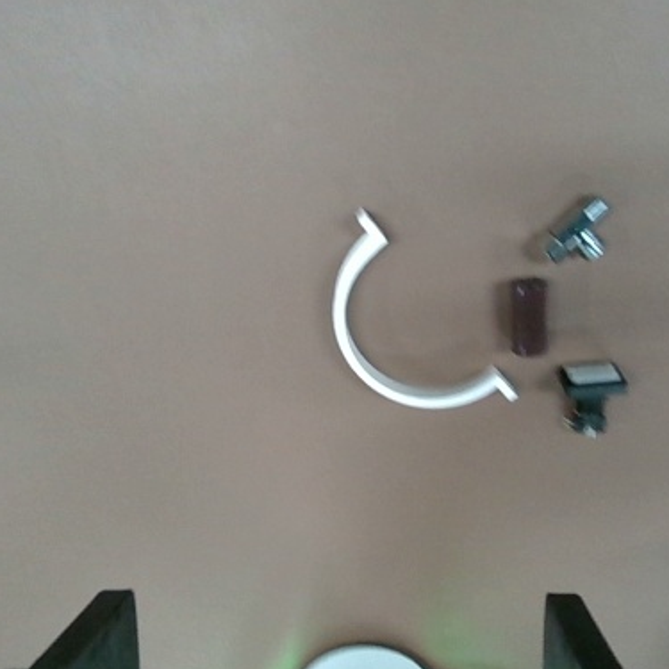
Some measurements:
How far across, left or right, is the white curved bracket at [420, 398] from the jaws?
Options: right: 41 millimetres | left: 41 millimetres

right: 41 millimetres

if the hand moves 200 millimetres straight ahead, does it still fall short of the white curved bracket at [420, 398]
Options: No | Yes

Yes

